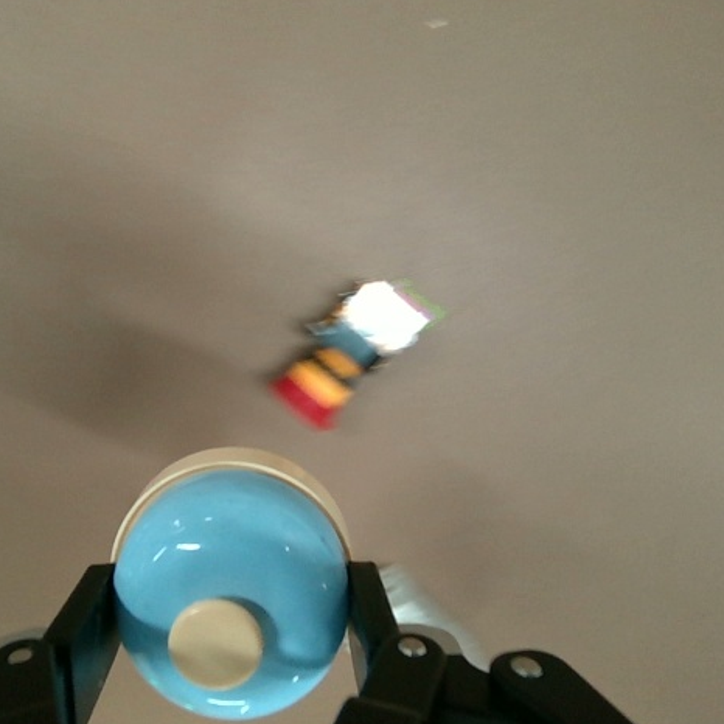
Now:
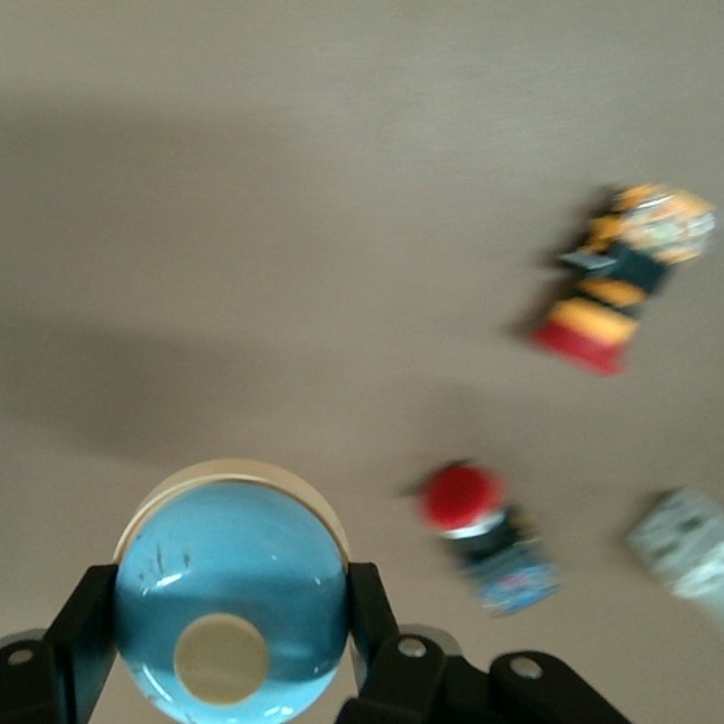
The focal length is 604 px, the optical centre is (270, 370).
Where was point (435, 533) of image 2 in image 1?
hidden
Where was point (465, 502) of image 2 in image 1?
hidden
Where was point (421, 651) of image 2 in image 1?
on the gripper
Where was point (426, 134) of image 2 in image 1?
[217, 197]
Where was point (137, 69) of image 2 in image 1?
out of view
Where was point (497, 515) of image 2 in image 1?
hidden
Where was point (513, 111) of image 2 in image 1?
[289, 199]
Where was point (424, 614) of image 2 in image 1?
hidden
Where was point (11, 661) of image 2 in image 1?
on the gripper
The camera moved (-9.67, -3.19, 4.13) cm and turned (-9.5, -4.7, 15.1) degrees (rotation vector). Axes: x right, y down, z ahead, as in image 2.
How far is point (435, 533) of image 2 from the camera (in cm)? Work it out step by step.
Same point in image 1: hidden, so can't triangulate
Estimated depth ≈ 32.6 cm
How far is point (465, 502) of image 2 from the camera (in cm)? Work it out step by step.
Same point in image 1: hidden, so can't triangulate
Estimated depth ≈ 28.8 cm
